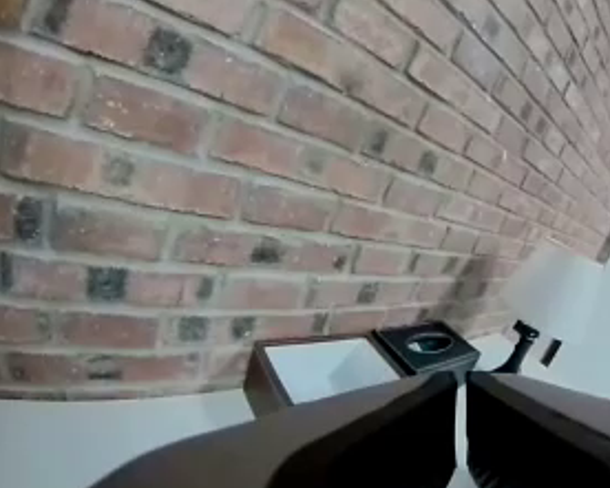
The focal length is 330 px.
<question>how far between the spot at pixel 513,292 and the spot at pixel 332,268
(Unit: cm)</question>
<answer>About 38.8 cm.</answer>
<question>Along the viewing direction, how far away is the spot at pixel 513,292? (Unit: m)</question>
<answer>About 0.582 m.</answer>
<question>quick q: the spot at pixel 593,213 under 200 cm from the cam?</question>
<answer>Yes.</answer>
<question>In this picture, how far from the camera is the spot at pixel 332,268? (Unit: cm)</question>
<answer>About 50.0 cm.</answer>
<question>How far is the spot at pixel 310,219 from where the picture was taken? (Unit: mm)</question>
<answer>About 446 mm.</answer>
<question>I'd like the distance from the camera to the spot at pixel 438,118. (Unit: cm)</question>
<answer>About 44.3 cm.</answer>
